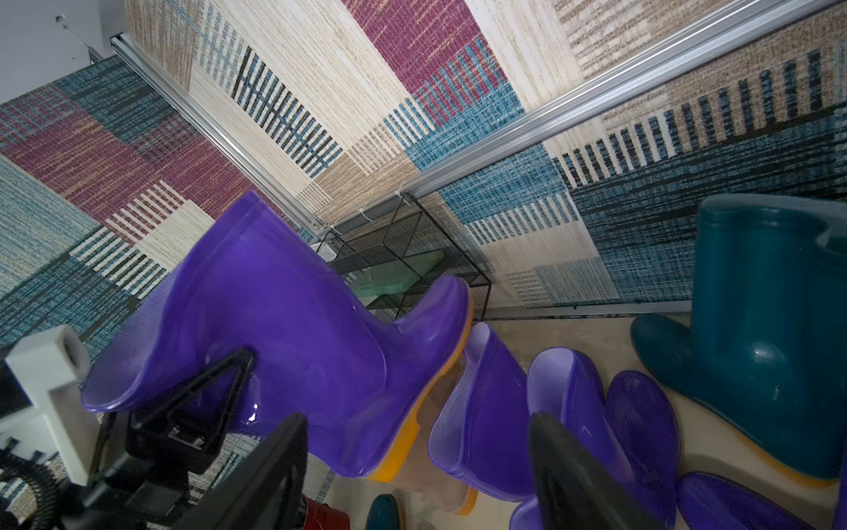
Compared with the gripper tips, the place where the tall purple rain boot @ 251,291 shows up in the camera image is higher.
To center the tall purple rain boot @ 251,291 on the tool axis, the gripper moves 14.3 centimeters to the left and 4.5 centimeters down.
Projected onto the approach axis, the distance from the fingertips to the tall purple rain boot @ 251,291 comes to 15.1 centimeters.
